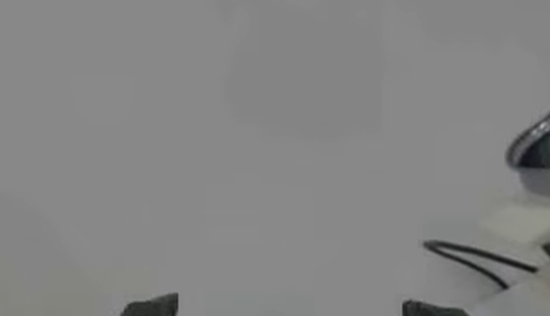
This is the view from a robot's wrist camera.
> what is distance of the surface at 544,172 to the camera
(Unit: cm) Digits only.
36
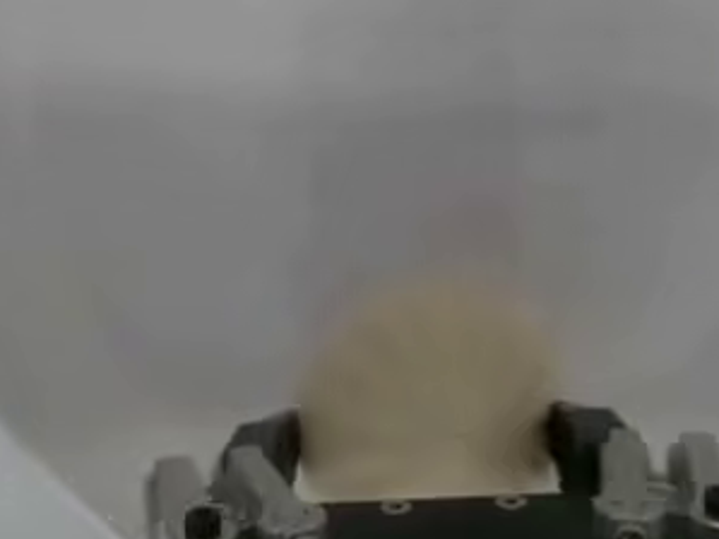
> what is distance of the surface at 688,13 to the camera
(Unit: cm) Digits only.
24
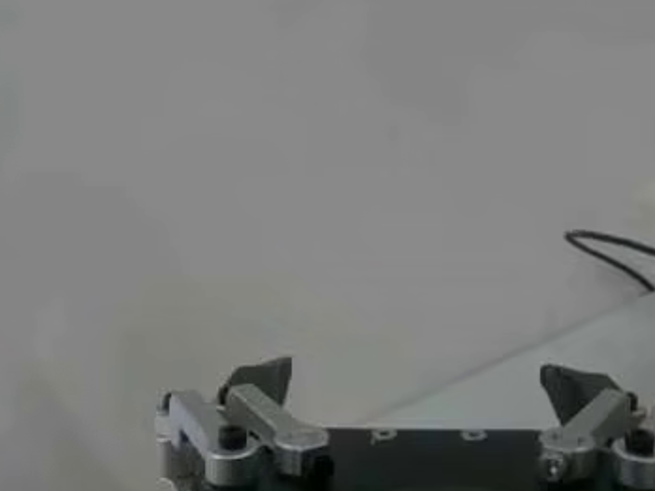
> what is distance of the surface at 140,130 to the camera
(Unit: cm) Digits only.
67
